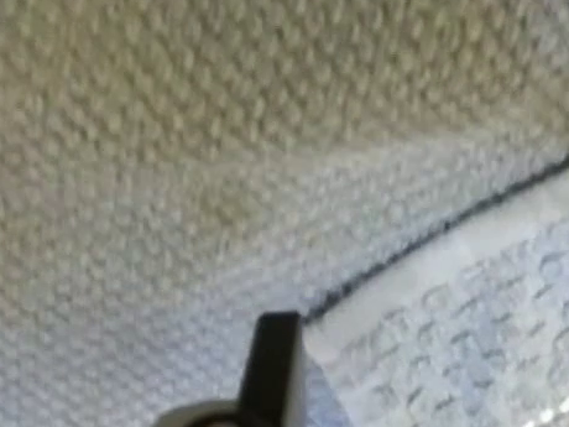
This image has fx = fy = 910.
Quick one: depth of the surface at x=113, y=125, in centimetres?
Close to 19 cm.

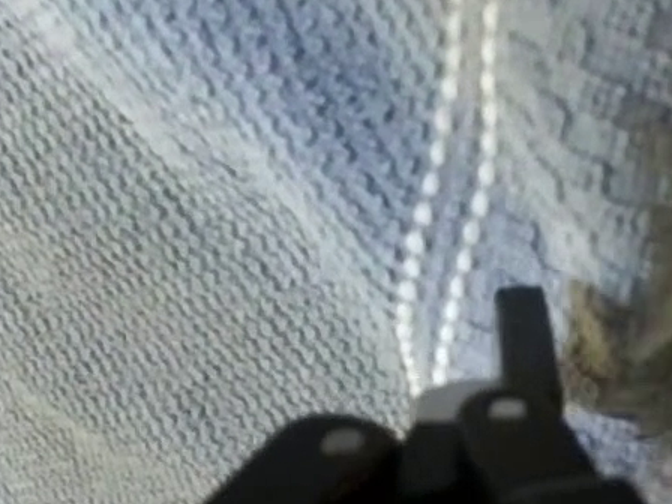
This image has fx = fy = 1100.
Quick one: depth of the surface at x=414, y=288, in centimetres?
Close to 20 cm.

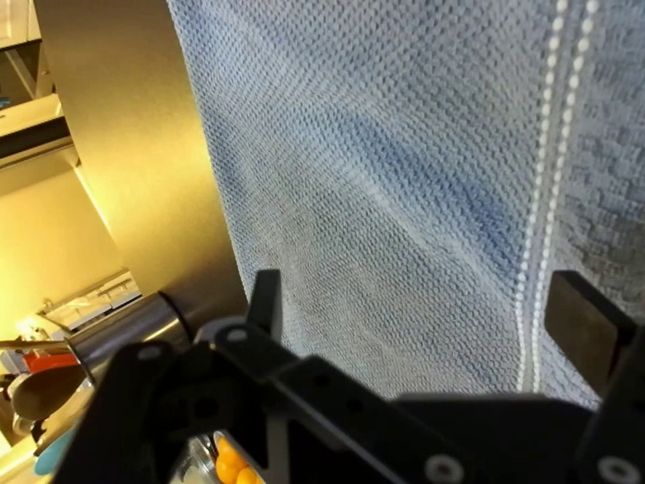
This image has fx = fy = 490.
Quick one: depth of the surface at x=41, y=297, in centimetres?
Close to 307 cm.

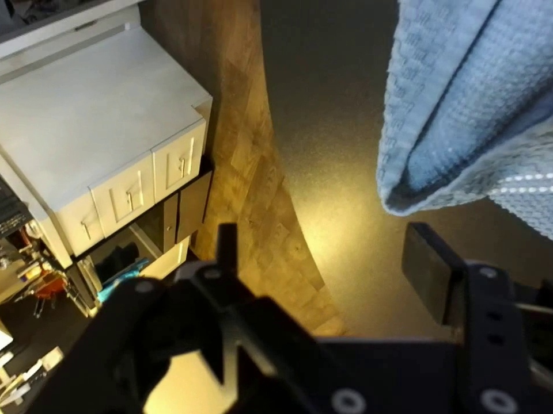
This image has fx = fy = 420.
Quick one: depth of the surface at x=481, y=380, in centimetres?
Close to 8 cm.

